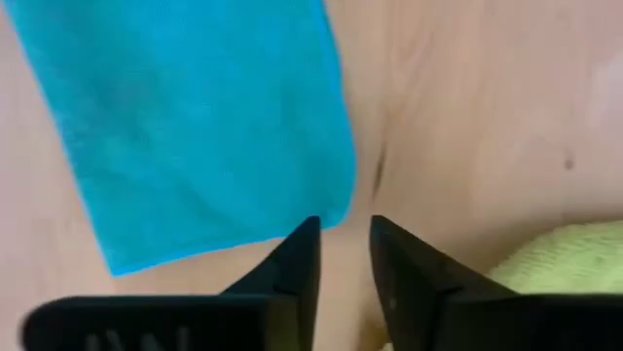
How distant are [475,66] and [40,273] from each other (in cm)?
26.3

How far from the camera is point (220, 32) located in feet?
0.48

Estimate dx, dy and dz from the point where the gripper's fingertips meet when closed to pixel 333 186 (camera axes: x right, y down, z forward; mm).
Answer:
(-1, -15, 46)

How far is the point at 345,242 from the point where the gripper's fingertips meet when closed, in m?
0.06

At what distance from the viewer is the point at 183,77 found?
15.1 cm

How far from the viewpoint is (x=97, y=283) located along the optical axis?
18.2cm

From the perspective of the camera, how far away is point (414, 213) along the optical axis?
158 mm

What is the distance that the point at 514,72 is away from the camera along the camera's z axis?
0.472 feet

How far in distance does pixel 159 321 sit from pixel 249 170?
0.405 feet

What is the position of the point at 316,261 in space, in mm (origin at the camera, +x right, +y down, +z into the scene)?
(1, 22, 84)

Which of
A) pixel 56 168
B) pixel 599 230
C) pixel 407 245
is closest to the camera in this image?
pixel 407 245

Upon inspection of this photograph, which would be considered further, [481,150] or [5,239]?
[5,239]

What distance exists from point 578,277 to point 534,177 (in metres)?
0.05

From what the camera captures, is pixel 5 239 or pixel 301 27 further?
pixel 5 239

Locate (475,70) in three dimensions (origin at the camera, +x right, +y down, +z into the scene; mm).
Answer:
(75, -50, 145)

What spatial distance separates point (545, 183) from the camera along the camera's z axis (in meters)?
0.15

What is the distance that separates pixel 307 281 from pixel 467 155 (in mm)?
119

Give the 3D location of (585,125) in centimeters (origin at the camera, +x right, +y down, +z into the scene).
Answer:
(12.6, -2.5, 14.5)

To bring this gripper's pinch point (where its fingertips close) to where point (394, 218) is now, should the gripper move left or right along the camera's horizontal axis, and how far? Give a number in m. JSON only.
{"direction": "right", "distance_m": 0.031}

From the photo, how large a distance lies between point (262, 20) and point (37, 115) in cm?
13.4

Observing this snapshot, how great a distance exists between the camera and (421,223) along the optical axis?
159 mm

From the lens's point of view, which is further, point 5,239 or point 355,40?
point 5,239

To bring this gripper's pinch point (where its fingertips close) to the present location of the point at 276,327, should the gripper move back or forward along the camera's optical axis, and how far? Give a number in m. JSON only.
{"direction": "back", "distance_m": 0.069}

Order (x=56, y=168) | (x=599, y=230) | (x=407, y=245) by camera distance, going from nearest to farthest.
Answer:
(x=407, y=245) → (x=599, y=230) → (x=56, y=168)

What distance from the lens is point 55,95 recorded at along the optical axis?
0.515ft

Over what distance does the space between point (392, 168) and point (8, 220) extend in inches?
8.64

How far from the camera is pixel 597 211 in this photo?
0.15 meters
